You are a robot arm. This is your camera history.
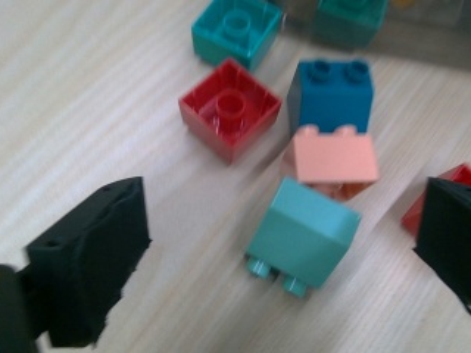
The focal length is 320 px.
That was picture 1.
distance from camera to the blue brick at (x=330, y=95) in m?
0.133
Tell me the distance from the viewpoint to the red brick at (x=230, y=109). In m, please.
0.144
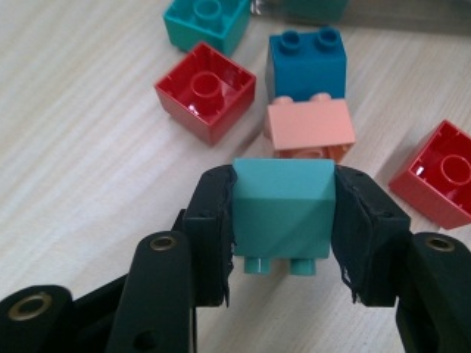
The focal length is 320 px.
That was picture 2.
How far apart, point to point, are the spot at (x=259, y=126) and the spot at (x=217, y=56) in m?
0.038
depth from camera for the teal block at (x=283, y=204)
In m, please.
0.087
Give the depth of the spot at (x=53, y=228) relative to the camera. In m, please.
0.143
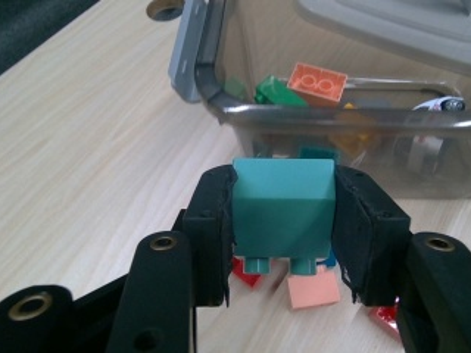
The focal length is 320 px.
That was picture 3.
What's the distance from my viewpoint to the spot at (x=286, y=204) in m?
0.101
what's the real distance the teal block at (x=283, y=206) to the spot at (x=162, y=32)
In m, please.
0.337
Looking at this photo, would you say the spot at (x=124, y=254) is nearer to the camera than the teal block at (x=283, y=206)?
no
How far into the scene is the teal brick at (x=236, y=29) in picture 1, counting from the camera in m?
0.158
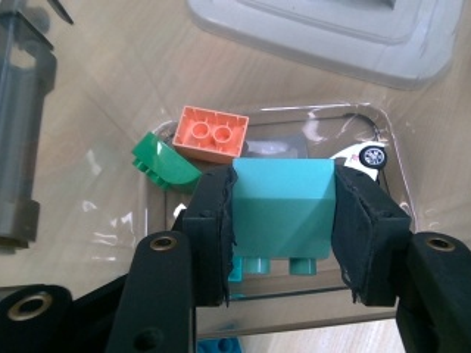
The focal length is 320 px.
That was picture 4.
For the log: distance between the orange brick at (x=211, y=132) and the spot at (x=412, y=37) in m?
0.197
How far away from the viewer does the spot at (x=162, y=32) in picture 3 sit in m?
0.372
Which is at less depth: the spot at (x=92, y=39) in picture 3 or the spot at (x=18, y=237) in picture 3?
spot at (x=18, y=237) in picture 3
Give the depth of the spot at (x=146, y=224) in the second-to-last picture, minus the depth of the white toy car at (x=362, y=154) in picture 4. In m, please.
0.073
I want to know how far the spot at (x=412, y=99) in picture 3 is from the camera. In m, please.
0.292
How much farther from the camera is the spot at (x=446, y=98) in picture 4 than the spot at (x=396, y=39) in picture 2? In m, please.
0.081
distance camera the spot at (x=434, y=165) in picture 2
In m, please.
0.127
